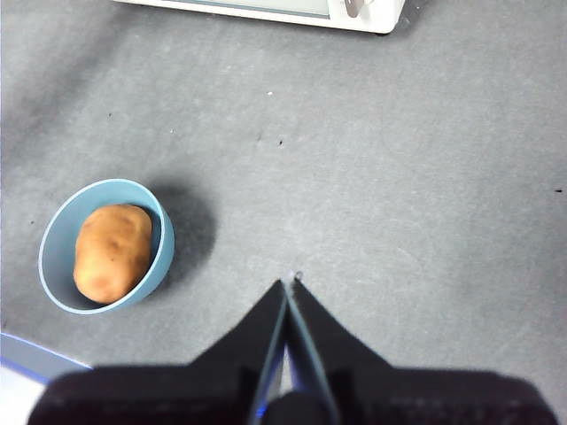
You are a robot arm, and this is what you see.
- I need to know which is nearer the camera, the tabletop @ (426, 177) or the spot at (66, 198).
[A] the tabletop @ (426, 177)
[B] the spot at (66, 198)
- A
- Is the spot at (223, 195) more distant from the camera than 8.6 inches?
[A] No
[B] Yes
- B
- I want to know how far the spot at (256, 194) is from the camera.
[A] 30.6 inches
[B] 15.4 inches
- B
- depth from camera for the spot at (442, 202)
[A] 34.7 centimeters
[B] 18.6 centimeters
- A
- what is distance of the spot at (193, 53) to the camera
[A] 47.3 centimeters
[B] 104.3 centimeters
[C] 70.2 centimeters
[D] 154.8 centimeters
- A
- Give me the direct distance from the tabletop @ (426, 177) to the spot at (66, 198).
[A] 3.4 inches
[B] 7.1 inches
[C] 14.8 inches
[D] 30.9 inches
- C
